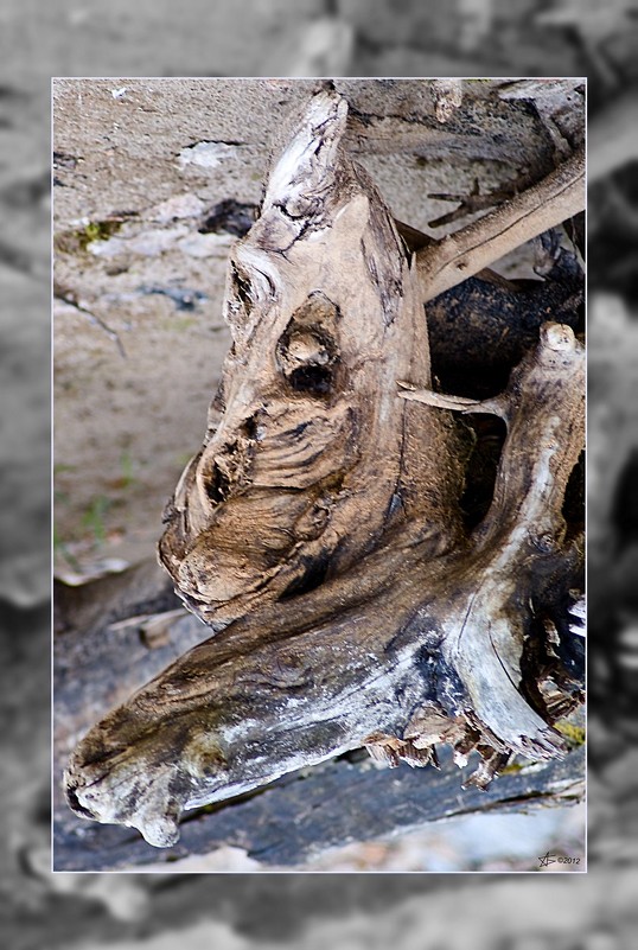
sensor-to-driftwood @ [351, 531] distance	1.34 m.
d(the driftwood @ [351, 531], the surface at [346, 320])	0.20 m.
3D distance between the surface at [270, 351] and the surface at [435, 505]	0.21 m.
